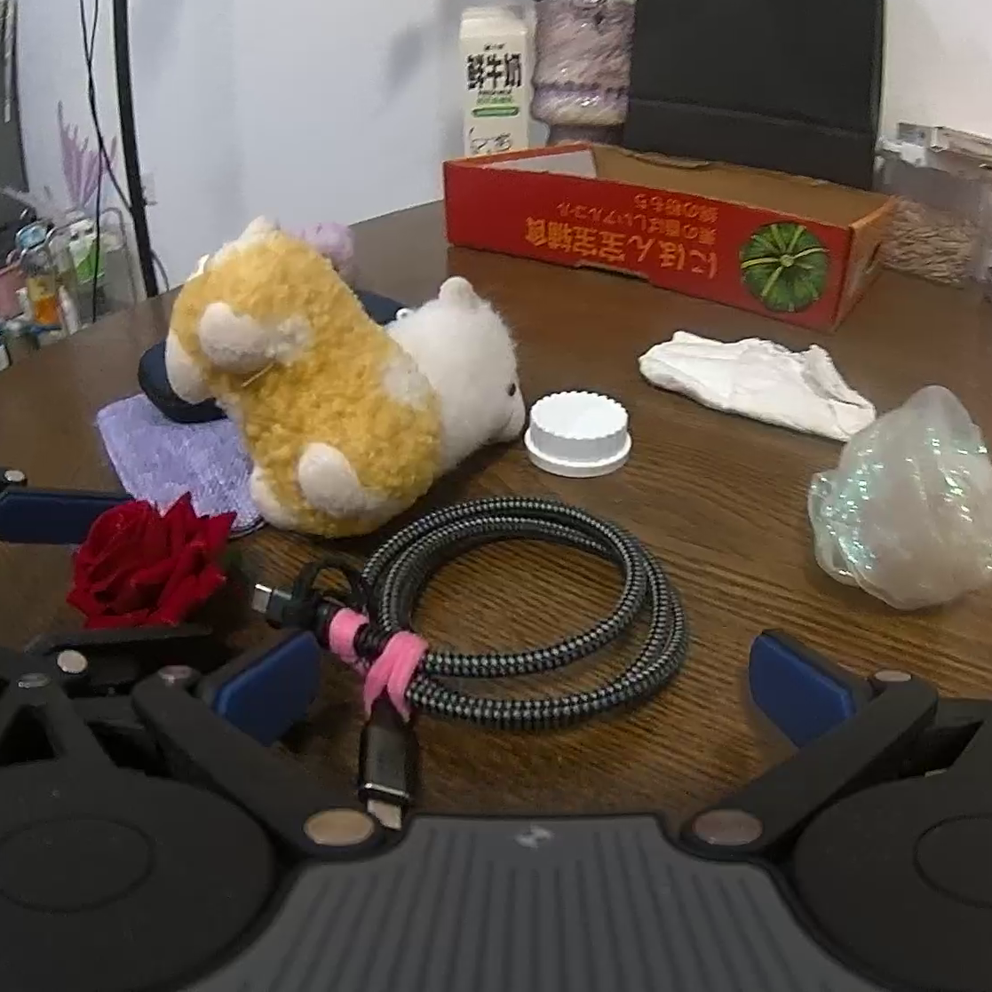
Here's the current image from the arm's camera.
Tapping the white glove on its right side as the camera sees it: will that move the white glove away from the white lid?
no
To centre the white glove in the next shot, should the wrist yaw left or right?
right
